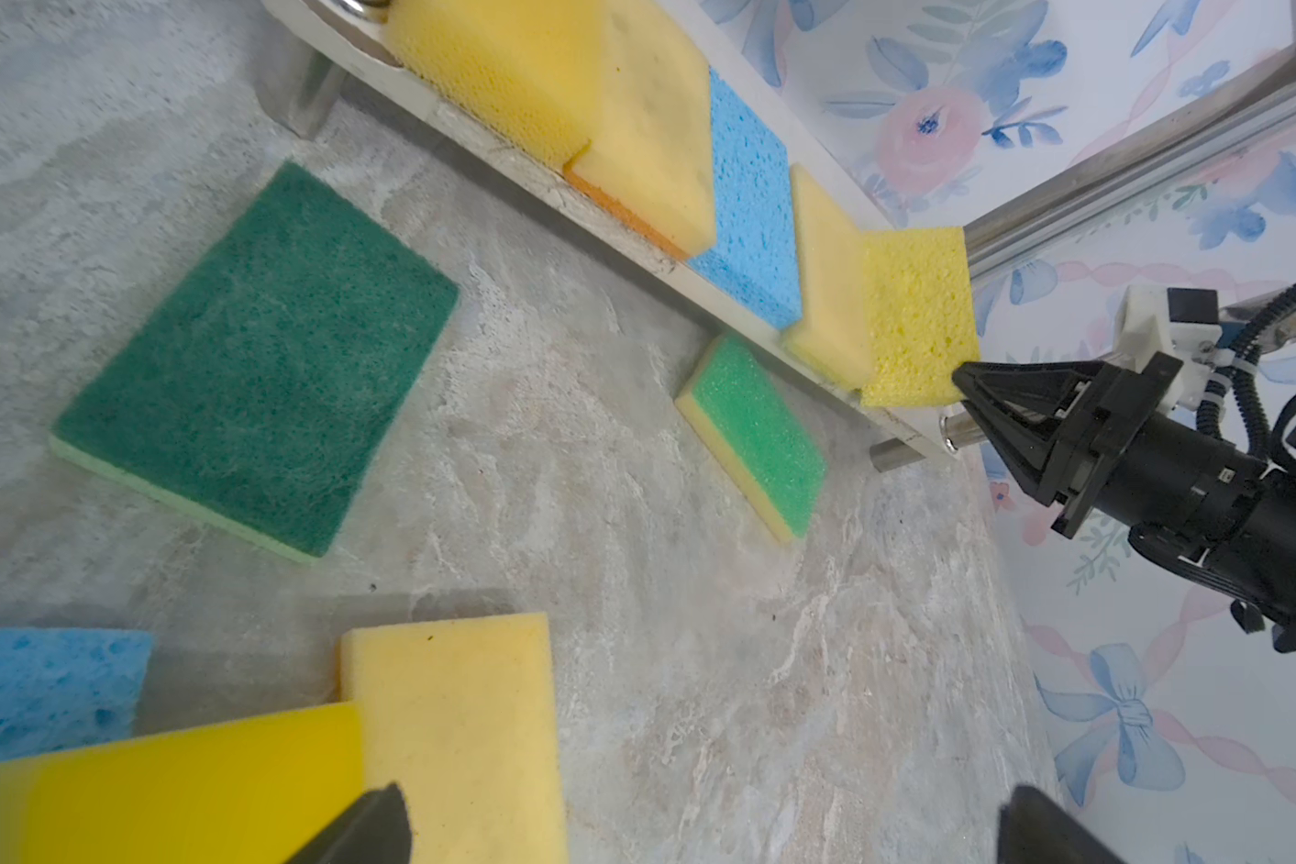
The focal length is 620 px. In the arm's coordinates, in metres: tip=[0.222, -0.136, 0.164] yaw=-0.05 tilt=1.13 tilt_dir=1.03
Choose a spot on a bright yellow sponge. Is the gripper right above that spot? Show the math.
Bright yellow sponge: at (921, 309)
Going straight down, the gripper lands at: (334, 811)
Gap right in the picture ≈ 0.255 m
Gap up in the picture ≈ 0.269 m
Picture right, in the arm's axes = (cos(yaw), sin(yaw)) = (cos(-0.05), sin(-0.05)) = (0.999, -0.050)
Picture up, in the arm's axes = (-sin(yaw), cos(yaw)) = (0.050, 0.999)
Move = gap right × picture right + gap up × picture up = 0.255 × (0.999, -0.050) + 0.269 × (0.050, 0.999) = (0.268, 0.256) m
Goal = tip + move = (0.222, -0.136) + (0.268, 0.256) = (0.490, 0.120) m
Distance to move = √(0.268² + 0.256²) = 0.371 m
Lined up (within 0.02 m)? 0.371 ≥ 0.02, so no
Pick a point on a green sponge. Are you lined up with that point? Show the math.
Green sponge: at (242, 409)
Going straight down, the gripper lands at: (334, 811)
Gap right in the picture ≈ -0.057 m
Gap up in the picture ≈ 0.102 m
Picture right, in the arm's axes = (cos(yaw), sin(yaw)) = (cos(-0.05), sin(-0.05)) = (0.999, -0.050)
Picture up, in the arm's axes = (-sin(yaw), cos(yaw)) = (0.050, 0.999)
Move = gap right × picture right + gap up × picture up = -0.057 × (0.999, -0.050) + 0.102 × (0.050, 0.999) = (-0.052, 0.105) m
Goal = tip + move = (0.222, -0.136) + (-0.052, 0.105) = (0.170, -0.031) m
Distance to move = √((-0.052)² + 0.105²) = 0.117 m
Lined up (within 0.02 m)? 0.117 ≥ 0.02, so no
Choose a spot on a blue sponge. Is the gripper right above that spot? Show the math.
Blue sponge: at (749, 263)
Going straight down, the gripper lands at: (334, 811)
Gap right in the picture ≈ 0.112 m
Gap up in the picture ≈ 0.228 m
Picture right, in the arm's axes = (cos(yaw), sin(yaw)) = (cos(-0.05), sin(-0.05)) = (0.999, -0.050)
Picture up, in the arm's axes = (-sin(yaw), cos(yaw)) = (0.050, 0.999)
Move = gap right × picture right + gap up × picture up = 0.112 × (0.999, -0.050) + 0.228 × (0.050, 0.999) = (0.123, 0.222) m
Goal = tip + move = (0.222, -0.136) + (0.123, 0.222) = (0.345, 0.086) m
Distance to move = √(0.123² + 0.222²) = 0.254 m
Lined up (within 0.02 m)? 0.254 ≥ 0.02, so no
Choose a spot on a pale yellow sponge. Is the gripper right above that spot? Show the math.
Pale yellow sponge: at (499, 4)
Going straight down, the gripper lands at: (334, 811)
Gap right in the picture ≈ -0.034 m (as if seen from straight overhead; perspective puts the point's pixel right of the landing spot)
Gap up in the picture ≈ 0.228 m
Picture right, in the arm's axes = (cos(yaw), sin(yaw)) = (cos(-0.05), sin(-0.05)) = (0.999, -0.050)
Picture up, in the arm's axes = (-sin(yaw), cos(yaw)) = (0.050, 0.999)
Move = gap right × picture right + gap up × picture up = -0.034 × (0.999, -0.050) + 0.228 × (0.050, 0.999) = (-0.023, 0.229) m
Goal = tip + move = (0.222, -0.136) + (-0.023, 0.229) = (0.199, 0.093) m
Distance to move = √((-0.023)² + 0.229²) = 0.230 m
Lined up (within 0.02 m)? 0.230 ≥ 0.02, so no
